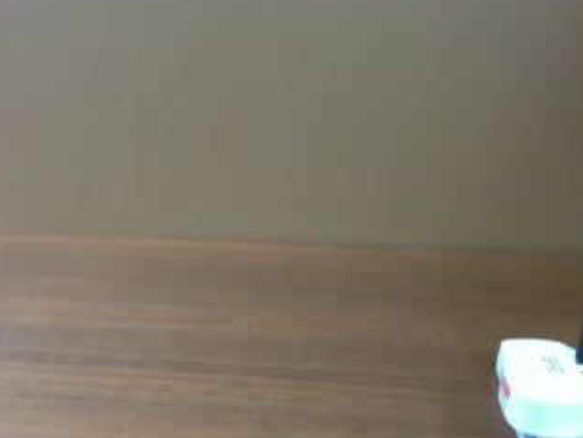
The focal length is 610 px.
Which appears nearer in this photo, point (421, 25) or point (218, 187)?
point (421, 25)

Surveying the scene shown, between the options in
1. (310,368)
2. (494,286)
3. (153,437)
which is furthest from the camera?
(494,286)

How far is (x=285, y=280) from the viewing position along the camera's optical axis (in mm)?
562

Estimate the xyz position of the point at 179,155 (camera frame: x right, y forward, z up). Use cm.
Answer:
(-11.3, 62.1, 6.3)

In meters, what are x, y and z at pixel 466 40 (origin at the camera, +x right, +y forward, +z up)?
(0.160, 0.560, 0.162)

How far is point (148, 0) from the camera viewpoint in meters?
0.57

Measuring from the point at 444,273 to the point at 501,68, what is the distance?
198 millimetres

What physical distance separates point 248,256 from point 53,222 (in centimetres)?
22.3

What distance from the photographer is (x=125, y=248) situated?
62.9 cm

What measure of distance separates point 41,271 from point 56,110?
0.16 meters

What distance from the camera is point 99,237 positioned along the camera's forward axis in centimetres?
65.5

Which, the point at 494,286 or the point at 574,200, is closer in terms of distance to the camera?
the point at 494,286

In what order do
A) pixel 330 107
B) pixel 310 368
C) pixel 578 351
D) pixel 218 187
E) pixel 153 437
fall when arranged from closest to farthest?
pixel 578 351 < pixel 153 437 < pixel 310 368 < pixel 330 107 < pixel 218 187

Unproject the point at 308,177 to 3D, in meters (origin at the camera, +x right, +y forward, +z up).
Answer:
(0.017, 0.620, 0.041)

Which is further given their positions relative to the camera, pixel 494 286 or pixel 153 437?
pixel 494 286

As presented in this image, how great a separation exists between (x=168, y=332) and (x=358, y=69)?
0.30 meters

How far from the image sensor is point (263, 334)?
0.47 meters

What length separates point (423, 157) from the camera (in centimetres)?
60.4

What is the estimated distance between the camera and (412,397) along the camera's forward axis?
40.2 cm

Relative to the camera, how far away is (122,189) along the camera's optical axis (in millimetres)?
639

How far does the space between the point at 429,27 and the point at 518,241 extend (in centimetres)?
23.9

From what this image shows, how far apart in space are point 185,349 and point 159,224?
225 mm

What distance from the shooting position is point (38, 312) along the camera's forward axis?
1.672 ft
